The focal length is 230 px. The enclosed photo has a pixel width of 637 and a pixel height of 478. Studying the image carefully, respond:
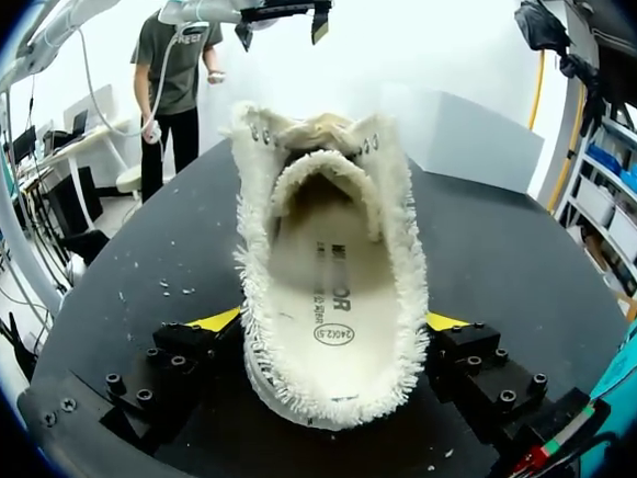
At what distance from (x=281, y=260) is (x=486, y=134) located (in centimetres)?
39.8

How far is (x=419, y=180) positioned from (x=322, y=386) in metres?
0.308

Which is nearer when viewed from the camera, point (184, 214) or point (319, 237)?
point (319, 237)

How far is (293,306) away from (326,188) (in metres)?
0.082

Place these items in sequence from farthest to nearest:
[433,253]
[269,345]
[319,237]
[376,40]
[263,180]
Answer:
[376,40] > [433,253] > [319,237] > [263,180] > [269,345]

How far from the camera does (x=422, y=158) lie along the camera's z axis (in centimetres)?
34.8

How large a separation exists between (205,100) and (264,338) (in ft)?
6.072

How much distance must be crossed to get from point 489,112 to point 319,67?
1.338 m

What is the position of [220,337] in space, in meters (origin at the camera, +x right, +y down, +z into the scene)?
(-0.038, 0.038, 0.078)

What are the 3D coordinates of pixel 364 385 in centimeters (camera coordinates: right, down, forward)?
(1.5, 5.1, 6.8)

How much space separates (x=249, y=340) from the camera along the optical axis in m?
0.070

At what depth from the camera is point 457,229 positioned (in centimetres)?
20.8

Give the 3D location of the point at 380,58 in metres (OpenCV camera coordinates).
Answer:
(0.391, -1.169, 1.130)

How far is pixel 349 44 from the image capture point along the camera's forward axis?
109.4 centimetres

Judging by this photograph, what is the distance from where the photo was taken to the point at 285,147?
15.5cm

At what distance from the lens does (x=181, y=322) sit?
110mm

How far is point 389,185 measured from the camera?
9.8 cm

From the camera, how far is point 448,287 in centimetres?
14.6

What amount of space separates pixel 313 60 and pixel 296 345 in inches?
64.01

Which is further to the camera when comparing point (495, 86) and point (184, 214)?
point (495, 86)

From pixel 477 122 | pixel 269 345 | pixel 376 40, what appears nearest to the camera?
pixel 269 345

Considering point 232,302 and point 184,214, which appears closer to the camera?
point 232,302

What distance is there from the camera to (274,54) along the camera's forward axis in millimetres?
1162
